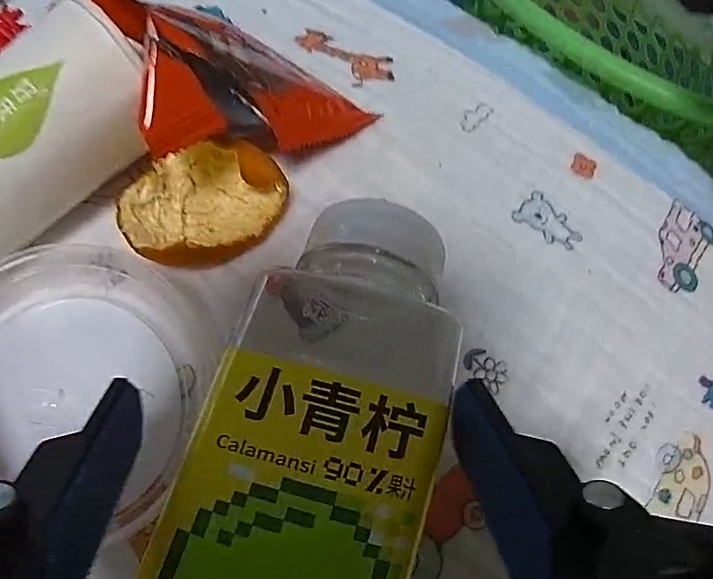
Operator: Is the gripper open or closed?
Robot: The gripper is open.
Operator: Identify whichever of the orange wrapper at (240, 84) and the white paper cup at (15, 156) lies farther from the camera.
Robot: the orange wrapper
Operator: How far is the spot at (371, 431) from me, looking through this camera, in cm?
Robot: around 11.1 cm
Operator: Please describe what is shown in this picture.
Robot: A clear bottle with a yellow and green label stands between two dark gripper fingers, with a piece of orange peel, a shiny red-orange wrapper, a white cup and a clear round container nearby on a white cloth printed with cartoon drawings.
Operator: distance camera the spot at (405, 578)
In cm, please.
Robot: around 9.8 cm
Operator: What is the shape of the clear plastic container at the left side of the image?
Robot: Round
